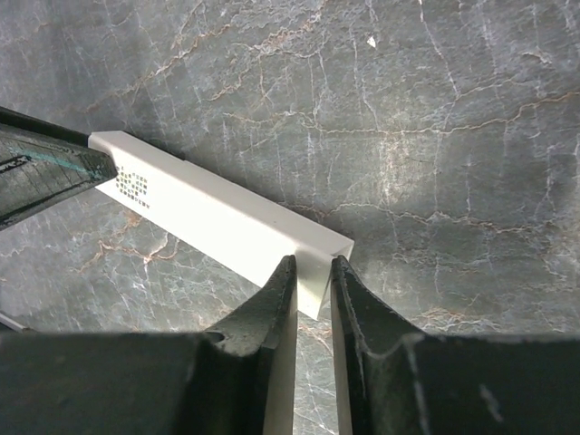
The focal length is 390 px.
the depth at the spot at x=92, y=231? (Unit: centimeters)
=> 28.2cm
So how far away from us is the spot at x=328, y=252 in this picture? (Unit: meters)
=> 0.146m
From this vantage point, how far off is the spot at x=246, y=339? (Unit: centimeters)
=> 7.4cm
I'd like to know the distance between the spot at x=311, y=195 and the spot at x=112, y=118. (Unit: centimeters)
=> 14.0cm
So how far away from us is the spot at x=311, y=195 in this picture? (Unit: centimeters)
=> 17.0cm
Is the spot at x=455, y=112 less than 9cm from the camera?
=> No
